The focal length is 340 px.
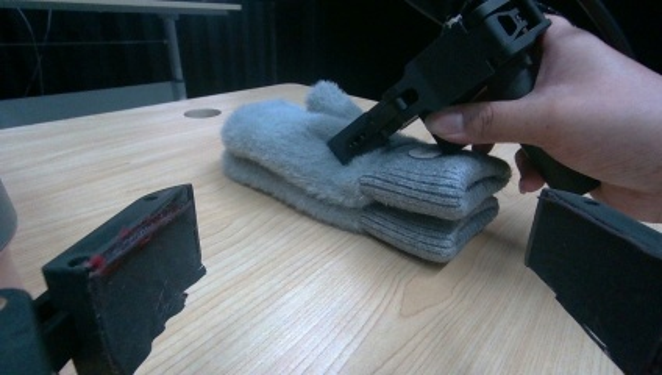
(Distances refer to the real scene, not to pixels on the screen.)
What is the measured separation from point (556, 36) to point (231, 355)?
21.6 centimetres

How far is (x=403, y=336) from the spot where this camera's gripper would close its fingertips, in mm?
82

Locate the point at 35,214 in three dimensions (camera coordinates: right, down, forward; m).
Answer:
(-0.208, 0.019, 0.236)

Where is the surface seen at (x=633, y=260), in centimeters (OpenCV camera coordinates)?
(5.8, 1.4, 6.5)

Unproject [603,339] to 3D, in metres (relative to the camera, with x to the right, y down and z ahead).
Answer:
(0.058, 0.033, 0.072)

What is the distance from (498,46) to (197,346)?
19.2 cm

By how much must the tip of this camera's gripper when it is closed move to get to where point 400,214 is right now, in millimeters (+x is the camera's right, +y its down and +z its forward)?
(34, 9, 98)

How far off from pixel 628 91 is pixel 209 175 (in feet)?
0.935

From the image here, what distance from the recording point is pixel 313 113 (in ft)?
0.868

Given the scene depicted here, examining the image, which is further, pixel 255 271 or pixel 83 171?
pixel 83 171

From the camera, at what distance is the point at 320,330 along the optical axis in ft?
0.526

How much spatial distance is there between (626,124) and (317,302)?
15.9 centimetres

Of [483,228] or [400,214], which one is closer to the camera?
[400,214]

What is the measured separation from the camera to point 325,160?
0.231 m

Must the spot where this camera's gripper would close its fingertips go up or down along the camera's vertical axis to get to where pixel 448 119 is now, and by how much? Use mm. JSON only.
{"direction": "up", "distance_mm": 44}

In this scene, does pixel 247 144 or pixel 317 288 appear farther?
pixel 247 144

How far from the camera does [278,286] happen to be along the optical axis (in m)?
0.185

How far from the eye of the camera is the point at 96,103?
943mm

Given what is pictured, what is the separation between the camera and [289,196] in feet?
0.841

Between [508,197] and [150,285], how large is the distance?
0.289m

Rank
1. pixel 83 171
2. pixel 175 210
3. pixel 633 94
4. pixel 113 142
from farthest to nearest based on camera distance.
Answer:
pixel 113 142, pixel 83 171, pixel 633 94, pixel 175 210

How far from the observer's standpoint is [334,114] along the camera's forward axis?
0.853ft

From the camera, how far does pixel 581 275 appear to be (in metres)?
0.076

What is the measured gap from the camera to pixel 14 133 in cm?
37.8

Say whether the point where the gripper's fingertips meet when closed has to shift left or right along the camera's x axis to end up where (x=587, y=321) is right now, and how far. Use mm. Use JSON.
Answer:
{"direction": "right", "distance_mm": 48}

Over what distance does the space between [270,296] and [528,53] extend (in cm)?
18.3

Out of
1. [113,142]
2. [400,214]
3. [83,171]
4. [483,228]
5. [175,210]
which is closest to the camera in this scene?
[175,210]
